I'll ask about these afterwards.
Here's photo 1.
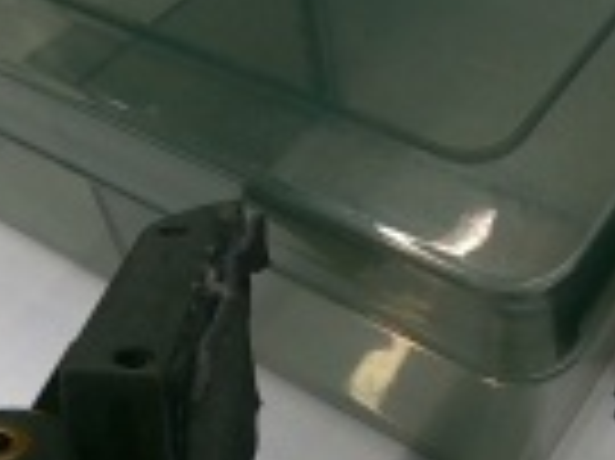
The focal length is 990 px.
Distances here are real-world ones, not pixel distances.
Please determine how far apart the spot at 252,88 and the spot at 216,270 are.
Approximately 2.5 centimeters.

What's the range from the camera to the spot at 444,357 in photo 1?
Depth: 9.3 centimeters.

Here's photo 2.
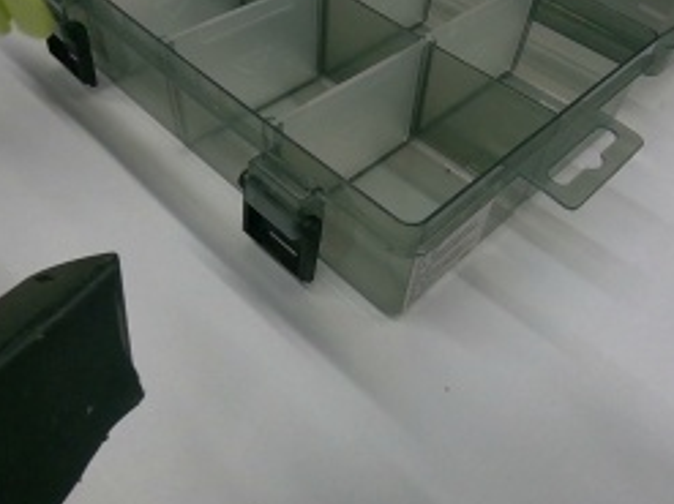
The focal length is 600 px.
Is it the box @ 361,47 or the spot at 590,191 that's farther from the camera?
The box @ 361,47 is further.

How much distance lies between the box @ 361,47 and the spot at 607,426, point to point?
14.3 centimeters or so.

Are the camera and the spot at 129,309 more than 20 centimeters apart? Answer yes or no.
No.

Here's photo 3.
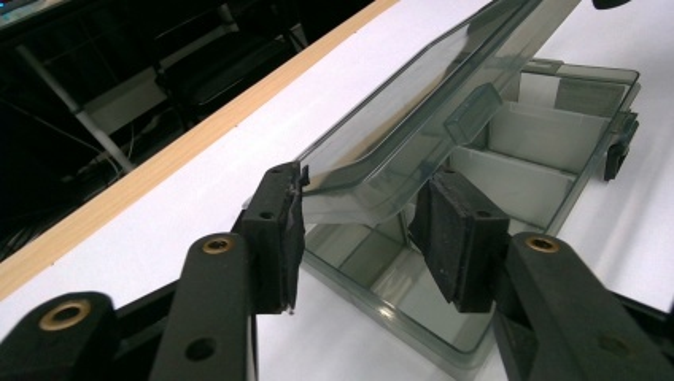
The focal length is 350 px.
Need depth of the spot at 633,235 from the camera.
It's about 17.4 centimeters away.

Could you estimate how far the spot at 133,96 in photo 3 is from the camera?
I'd say 144.4 centimeters.

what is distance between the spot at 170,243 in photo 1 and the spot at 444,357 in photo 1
They're about 2.8 centimeters apart.

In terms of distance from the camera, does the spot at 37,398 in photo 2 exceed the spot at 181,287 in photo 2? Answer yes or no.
No.

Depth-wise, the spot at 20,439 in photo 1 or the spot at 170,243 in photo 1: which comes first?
The nearer one is the spot at 20,439 in photo 1.

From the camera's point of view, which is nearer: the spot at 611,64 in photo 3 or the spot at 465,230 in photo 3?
The spot at 465,230 in photo 3 is closer.

